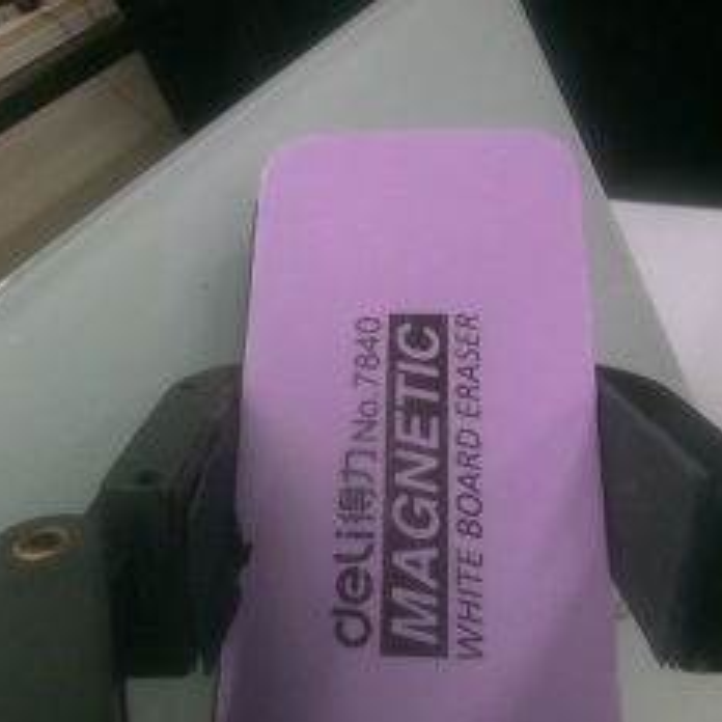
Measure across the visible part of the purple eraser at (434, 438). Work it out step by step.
Physical size ≈ 4.3 cm
Edge pixels: (244, 438), (595, 438)
Size in pixels = 595 - 244 = 351 px
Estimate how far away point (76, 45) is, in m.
1.055
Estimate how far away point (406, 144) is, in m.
0.092
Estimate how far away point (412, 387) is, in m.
0.083
